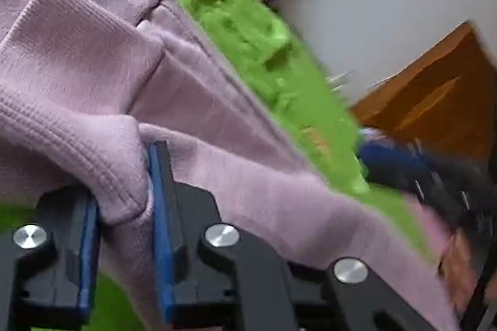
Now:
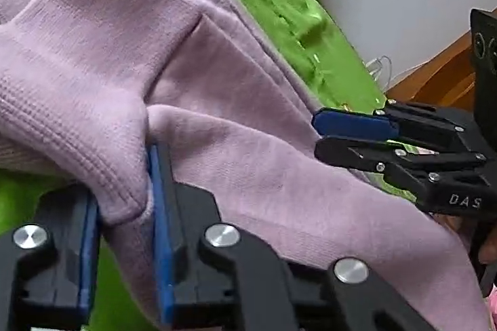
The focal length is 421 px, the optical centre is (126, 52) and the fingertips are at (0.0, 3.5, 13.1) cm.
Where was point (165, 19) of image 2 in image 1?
[128, 61]
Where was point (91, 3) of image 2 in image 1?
[54, 49]
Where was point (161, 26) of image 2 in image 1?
[125, 69]
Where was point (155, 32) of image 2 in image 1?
[119, 74]
